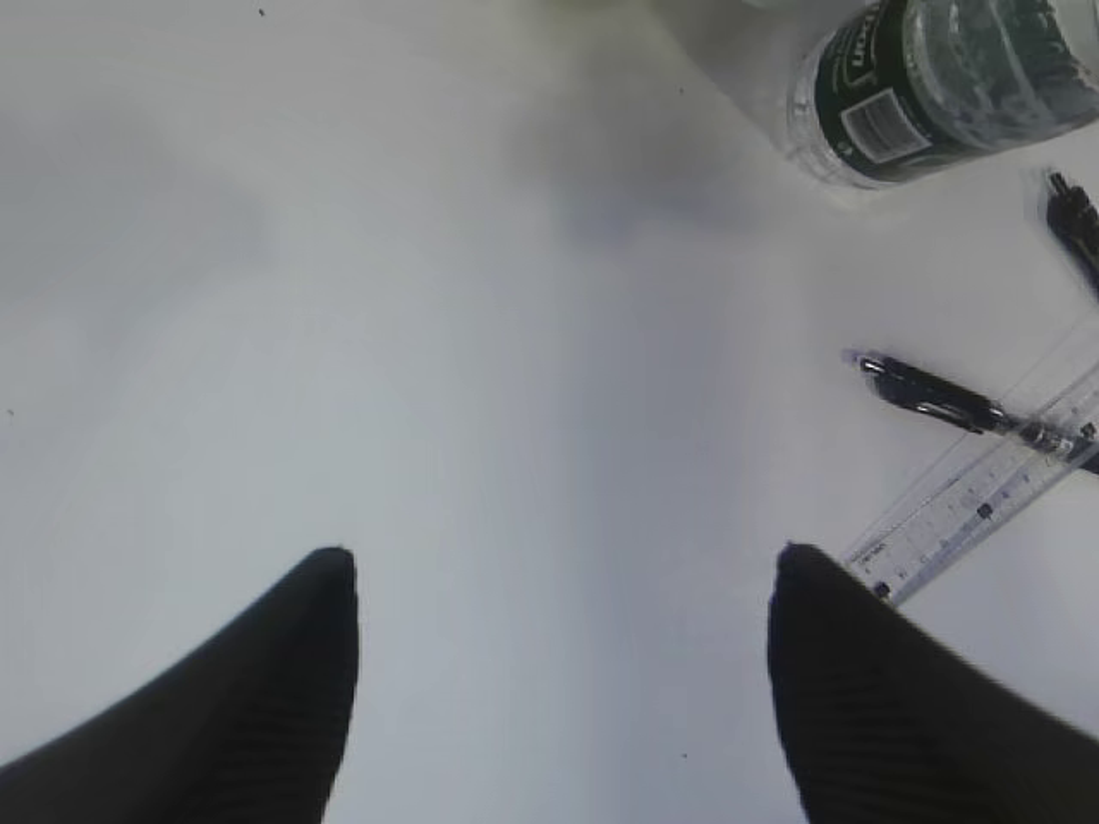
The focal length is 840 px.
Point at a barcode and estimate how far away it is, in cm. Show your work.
Position in the image: (880, 127)
Edges: (868, 98), (899, 157)
Apparent size = sqrt((899 - 868)**2 + (157 - 98)**2) = 67 px
True size ~ 2.1 cm
Depth = focal length * true size / apparent size = 840 * 2.1 / 67 = 26.3 cm
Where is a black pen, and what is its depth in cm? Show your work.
Position in the image: (902, 385)
Edges: (861, 369), (1082, 451)
Apparent size = sqrt((1082 - 861)**2 + (451 - 369)**2) = 236 px
True size ~ 9.9 cm
Depth = focal length * true size / apparent size = 840 * 9.9 / 236 = 35.2 cm
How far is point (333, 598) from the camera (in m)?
0.106
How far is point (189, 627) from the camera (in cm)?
29.7
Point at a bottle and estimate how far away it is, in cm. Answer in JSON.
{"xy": [921, 86], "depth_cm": 23.6}
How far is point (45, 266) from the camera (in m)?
0.284
